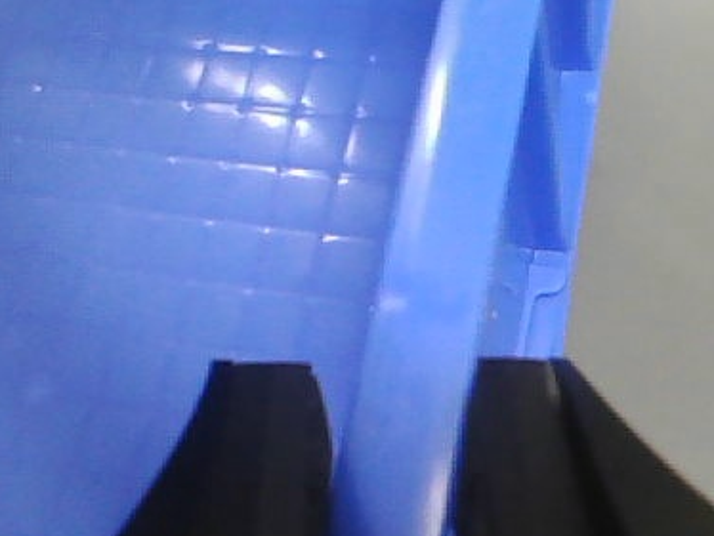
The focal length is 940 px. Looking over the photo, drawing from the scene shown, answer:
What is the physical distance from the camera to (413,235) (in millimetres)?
105

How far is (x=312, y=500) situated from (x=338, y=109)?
23.7cm

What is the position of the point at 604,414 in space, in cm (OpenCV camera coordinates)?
(2.6, 1.5, 10.0)

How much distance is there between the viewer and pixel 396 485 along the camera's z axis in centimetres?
11.0

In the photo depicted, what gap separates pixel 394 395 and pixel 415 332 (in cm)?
1.1

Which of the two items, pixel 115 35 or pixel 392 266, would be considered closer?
pixel 392 266

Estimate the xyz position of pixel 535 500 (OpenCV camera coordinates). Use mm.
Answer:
(17, 22, 92)

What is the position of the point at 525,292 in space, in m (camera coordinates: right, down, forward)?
(0.060, 0.009, 0.334)

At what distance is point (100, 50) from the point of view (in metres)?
0.351

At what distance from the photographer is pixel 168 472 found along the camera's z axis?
93 millimetres

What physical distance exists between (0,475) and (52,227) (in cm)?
8.0

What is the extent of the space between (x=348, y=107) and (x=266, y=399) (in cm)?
22.2

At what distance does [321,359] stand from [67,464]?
8.2cm

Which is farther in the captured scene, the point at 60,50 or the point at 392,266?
the point at 60,50

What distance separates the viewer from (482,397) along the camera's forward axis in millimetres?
106

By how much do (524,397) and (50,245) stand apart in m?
0.248

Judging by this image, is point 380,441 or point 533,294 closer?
point 380,441

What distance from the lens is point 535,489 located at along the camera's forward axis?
0.093m

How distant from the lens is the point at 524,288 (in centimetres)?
32.9

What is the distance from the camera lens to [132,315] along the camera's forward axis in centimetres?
30.9

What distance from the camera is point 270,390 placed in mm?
104
